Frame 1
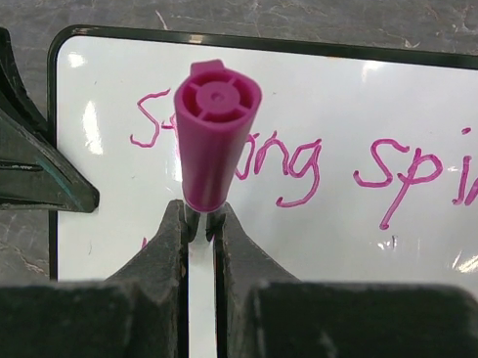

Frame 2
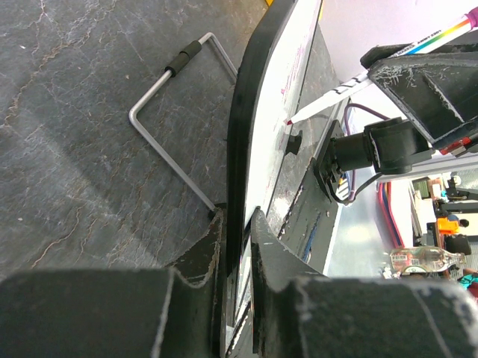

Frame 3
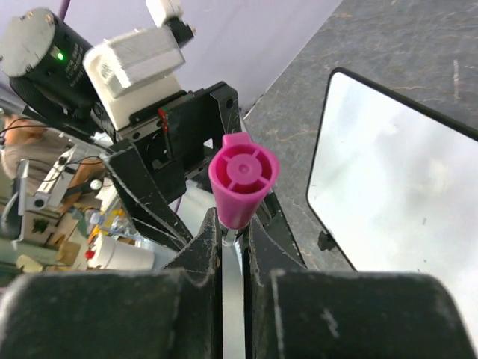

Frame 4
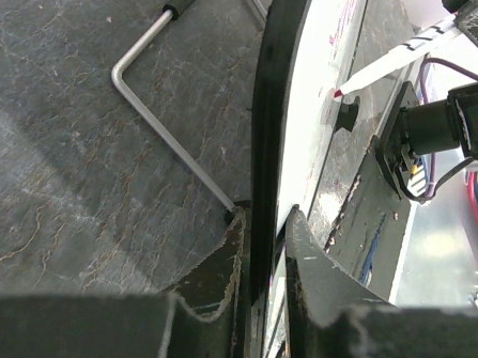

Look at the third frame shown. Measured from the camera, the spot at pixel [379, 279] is 33 millimeters away.
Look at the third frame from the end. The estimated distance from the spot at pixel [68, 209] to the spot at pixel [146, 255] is 58 millimeters.
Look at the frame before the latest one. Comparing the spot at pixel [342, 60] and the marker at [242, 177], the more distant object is the spot at pixel [342, 60].
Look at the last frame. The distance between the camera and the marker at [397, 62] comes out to 197 millimeters.
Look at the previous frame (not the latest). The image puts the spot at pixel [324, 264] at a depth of 419 millimeters.
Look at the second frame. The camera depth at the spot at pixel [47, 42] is 167 millimeters.
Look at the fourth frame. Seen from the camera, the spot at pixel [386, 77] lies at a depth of 531 millimeters.
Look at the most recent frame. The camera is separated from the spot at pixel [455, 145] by 476 millimeters.
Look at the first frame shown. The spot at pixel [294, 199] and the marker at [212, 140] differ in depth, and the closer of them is the marker at [212, 140].
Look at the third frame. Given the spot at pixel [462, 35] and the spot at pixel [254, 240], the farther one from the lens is the spot at pixel [462, 35].
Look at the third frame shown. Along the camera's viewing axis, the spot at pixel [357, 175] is 310 millimeters out.
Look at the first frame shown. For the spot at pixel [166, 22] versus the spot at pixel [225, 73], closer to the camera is the spot at pixel [225, 73].
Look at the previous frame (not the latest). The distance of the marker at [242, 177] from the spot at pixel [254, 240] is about 43 millimeters.
